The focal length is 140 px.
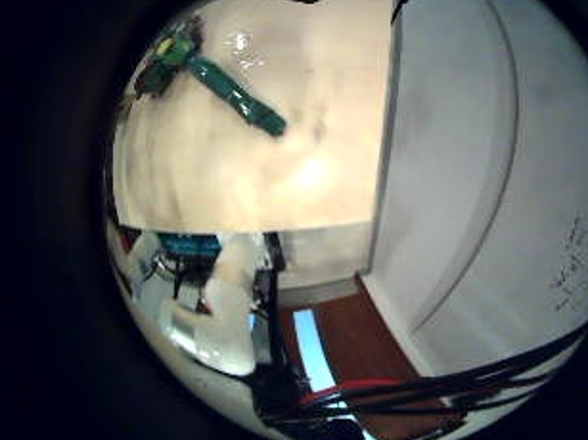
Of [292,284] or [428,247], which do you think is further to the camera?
[292,284]

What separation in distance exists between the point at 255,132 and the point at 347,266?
1407 mm

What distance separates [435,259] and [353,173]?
1.456 feet

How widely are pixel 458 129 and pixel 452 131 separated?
24 millimetres

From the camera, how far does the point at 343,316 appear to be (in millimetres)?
1173

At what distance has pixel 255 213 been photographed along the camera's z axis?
0.339 meters

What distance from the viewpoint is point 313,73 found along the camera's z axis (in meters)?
0.189

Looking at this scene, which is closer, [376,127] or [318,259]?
[376,127]

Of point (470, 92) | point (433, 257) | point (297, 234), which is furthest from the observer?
point (297, 234)

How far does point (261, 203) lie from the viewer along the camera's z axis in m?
0.327

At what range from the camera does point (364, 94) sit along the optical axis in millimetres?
197

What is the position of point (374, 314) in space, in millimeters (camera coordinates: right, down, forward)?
(611, 898, 1063)

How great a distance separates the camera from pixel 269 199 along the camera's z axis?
322 mm

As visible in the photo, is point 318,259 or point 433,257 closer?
point 433,257

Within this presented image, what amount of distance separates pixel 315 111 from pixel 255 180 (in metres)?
0.177

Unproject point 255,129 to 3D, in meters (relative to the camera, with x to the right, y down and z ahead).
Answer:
(-0.086, -0.162, 0.253)

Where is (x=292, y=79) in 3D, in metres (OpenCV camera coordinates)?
(-0.033, -0.249, 0.200)

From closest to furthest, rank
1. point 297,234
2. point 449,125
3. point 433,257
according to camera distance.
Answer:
point 449,125, point 433,257, point 297,234

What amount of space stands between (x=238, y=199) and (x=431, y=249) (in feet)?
2.019

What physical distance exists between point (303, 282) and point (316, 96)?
59.98 inches

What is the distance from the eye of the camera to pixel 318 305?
4.477ft

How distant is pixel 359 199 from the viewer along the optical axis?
0.317 m

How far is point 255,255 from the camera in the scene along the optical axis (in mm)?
441
